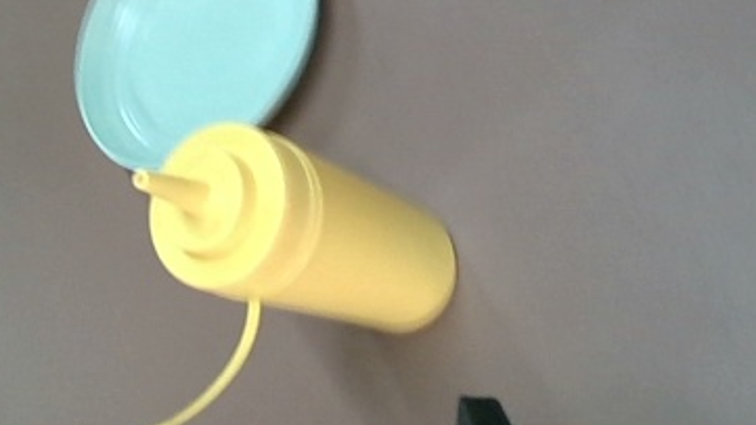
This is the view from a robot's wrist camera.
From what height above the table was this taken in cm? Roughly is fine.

38

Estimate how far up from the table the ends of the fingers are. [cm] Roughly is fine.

24

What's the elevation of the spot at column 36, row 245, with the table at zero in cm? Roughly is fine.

0

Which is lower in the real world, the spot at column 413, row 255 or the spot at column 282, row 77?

spot at column 282, row 77

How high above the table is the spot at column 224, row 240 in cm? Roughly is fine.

17

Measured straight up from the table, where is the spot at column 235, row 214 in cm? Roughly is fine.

17

